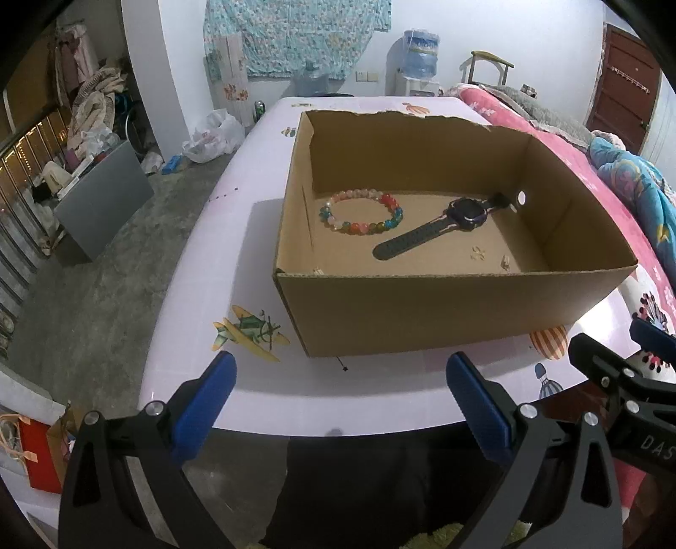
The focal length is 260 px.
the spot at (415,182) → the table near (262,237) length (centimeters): 20.0
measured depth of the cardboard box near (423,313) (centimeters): 14.1
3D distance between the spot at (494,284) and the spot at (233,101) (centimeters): 201.6
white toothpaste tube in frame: no
